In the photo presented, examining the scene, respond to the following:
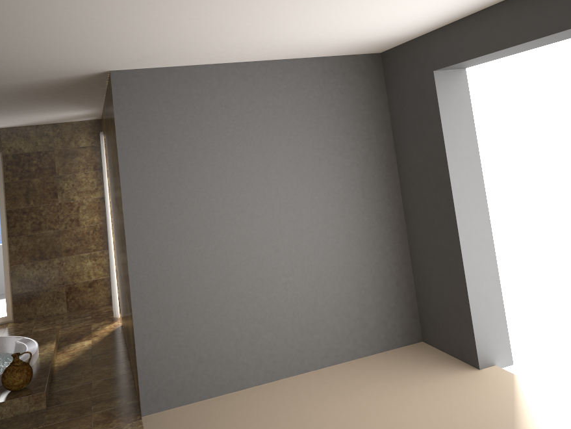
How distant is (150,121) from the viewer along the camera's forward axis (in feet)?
13.9

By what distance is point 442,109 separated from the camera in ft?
13.8

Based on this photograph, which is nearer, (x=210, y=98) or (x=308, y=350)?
(x=210, y=98)

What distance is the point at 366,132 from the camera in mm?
4841

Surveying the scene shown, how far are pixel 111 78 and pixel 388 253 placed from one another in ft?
8.85

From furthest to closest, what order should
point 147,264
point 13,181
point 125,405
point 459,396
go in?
1. point 13,181
2. point 125,405
3. point 147,264
4. point 459,396

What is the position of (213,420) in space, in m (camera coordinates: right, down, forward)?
(-0.49, 1.35, 4.18)

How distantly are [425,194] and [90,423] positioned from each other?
299cm

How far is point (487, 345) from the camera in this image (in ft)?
14.5

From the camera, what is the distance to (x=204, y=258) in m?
4.46

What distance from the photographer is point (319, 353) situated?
4813mm

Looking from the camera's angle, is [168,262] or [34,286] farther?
[34,286]

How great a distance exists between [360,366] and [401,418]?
0.90 meters

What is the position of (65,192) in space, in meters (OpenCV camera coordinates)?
(-2.96, -0.31, 7.66)

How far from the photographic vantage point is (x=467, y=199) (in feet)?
14.2

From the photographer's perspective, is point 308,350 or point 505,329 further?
point 308,350

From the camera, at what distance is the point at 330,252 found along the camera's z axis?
4.80m

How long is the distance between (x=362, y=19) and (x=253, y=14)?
813 millimetres

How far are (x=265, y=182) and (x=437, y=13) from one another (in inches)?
74.6

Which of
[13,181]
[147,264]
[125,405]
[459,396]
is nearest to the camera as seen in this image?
[459,396]

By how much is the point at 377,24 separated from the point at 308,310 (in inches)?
92.5

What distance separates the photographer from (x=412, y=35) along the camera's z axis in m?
4.17

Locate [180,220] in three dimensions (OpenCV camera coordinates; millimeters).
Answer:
(-795, 34, 4377)
